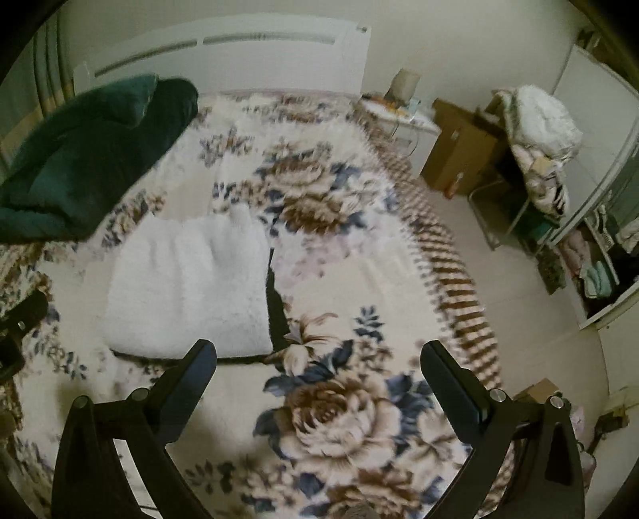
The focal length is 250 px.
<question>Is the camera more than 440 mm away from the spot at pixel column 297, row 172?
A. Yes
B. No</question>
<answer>A. Yes</answer>
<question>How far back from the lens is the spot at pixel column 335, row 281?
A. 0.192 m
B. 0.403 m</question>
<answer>B. 0.403 m</answer>
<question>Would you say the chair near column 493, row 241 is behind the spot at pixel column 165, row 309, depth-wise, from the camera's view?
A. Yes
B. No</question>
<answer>A. Yes</answer>
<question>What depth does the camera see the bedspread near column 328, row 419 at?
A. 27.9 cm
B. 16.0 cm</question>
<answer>A. 27.9 cm</answer>
